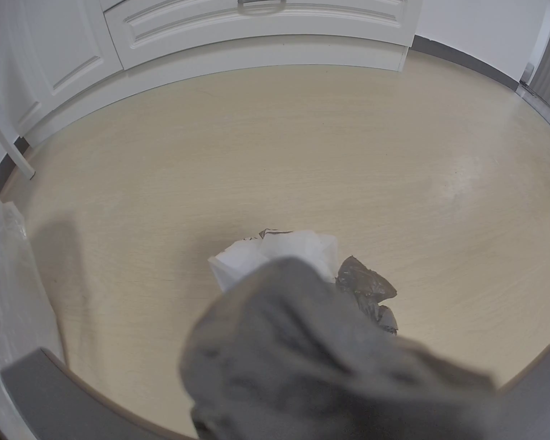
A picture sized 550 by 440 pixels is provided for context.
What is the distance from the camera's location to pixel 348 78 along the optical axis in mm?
326

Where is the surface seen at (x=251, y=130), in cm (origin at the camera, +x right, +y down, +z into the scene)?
(-3.4, -12.2, 24.1)

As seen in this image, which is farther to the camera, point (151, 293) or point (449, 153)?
point (449, 153)

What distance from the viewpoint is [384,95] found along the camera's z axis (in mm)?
282

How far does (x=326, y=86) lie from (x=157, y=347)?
44.9 centimetres

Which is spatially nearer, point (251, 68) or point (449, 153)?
point (449, 153)

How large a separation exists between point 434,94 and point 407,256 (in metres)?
0.460

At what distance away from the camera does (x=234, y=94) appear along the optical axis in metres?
0.313

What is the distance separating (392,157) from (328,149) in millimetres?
82

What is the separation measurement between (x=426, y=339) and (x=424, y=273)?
54 millimetres

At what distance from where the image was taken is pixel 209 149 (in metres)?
0.228

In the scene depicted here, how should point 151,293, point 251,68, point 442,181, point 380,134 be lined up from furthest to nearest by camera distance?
point 251,68 > point 380,134 > point 442,181 > point 151,293

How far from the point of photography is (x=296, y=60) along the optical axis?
14.74 inches

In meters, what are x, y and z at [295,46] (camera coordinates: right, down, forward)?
(0.040, -0.417, 0.341)

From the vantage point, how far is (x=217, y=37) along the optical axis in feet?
1.025

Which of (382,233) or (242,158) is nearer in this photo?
(382,233)

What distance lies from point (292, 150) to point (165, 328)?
0.217 m

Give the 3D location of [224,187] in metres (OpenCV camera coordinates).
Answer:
(-0.053, -0.034, 0.194)

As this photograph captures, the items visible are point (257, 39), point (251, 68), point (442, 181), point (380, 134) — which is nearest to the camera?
point (442, 181)

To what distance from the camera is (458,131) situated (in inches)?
8.61

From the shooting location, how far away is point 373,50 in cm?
32.5

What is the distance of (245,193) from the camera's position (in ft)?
0.611

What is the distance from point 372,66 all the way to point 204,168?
51.8 cm
